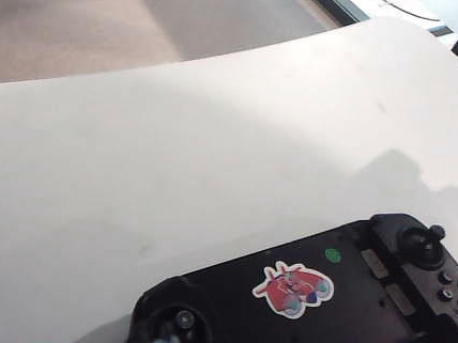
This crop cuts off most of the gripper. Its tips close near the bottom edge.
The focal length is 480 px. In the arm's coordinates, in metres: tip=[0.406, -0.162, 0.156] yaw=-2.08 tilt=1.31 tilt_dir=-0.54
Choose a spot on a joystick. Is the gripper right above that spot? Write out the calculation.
Joystick: at (184, 321)
Going straight down, the gripper lands: below the picture
Gap right in the picture ≈ 0.022 m
Gap up in the picture ≈ 0.078 m
Picture right, in the arm's axes = (cos(yaw), sin(yaw)) = (cos(-2.08), sin(-2.08)) = (-0.487, -0.873)
Picture up, in the arm's axes = (-sin(yaw), cos(yaw)) = (0.873, -0.487)
Move = gap right × picture right + gap up × picture up = 0.022 × (-0.487, -0.873) + 0.078 × (0.873, -0.487) = (0.057, -0.057) m
Goal = tip + move = (0.406, -0.162) + (0.057, -0.057) = (0.463, -0.219) m
Distance to move = √(0.057² + (-0.057)²) = 0.081 m
Lined up (within 0.02 m)? 0.081 ≥ 0.02, so no
